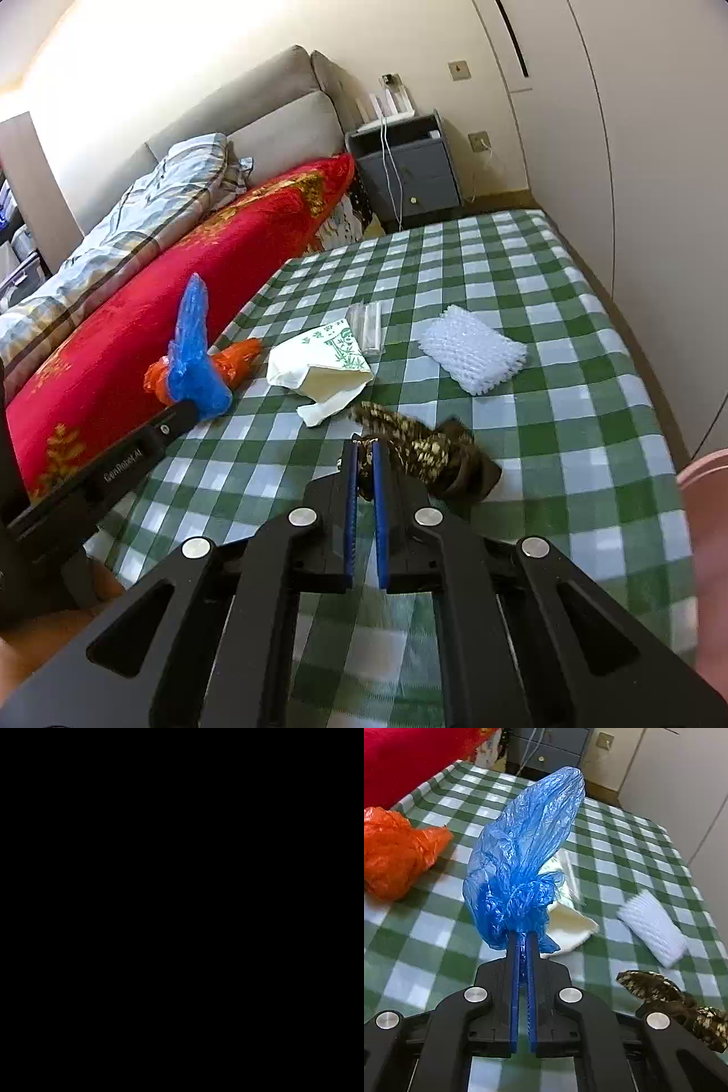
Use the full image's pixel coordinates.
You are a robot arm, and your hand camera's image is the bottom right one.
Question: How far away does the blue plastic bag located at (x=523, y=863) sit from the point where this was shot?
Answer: 12.5 cm

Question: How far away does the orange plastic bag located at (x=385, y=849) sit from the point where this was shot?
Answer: 19.0 cm

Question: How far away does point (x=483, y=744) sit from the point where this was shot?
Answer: 69.4 cm

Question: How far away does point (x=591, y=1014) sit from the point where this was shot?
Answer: 7.6 cm

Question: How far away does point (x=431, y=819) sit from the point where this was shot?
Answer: 33.6 cm

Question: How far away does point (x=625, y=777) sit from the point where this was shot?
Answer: 142.9 cm

